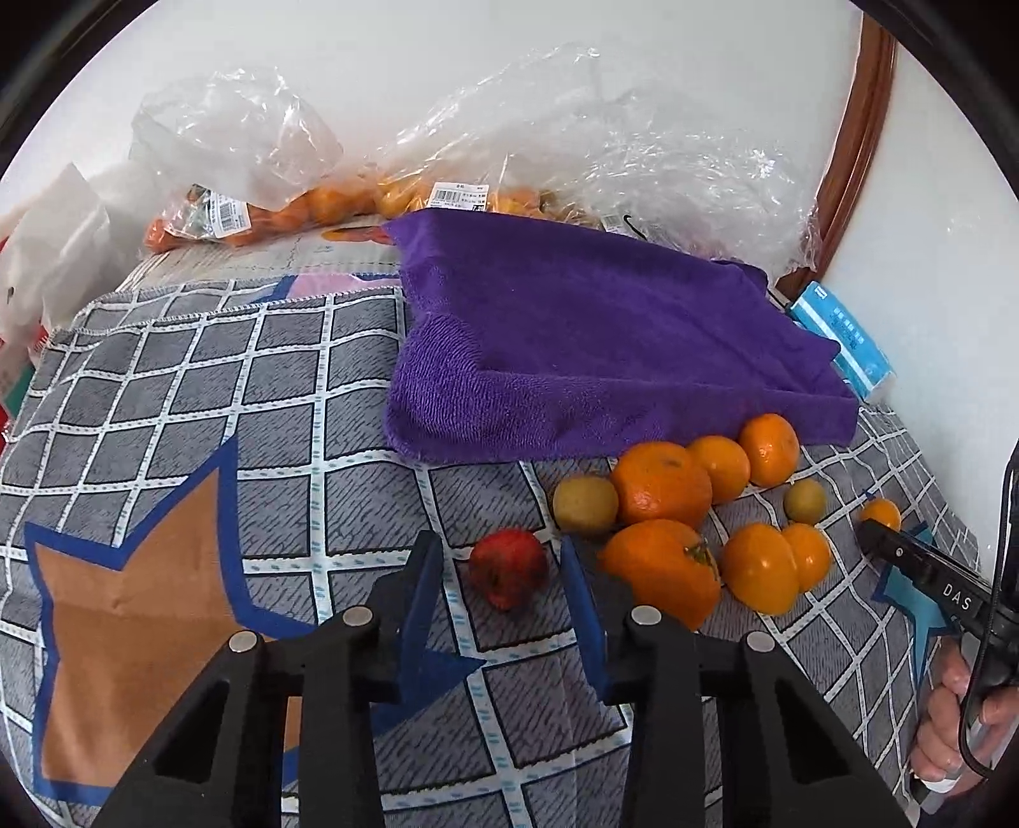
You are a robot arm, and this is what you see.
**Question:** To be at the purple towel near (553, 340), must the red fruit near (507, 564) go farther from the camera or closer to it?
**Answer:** farther

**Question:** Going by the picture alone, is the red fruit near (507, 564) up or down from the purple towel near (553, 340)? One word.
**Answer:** down

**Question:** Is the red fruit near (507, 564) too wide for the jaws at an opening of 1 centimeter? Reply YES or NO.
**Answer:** YES

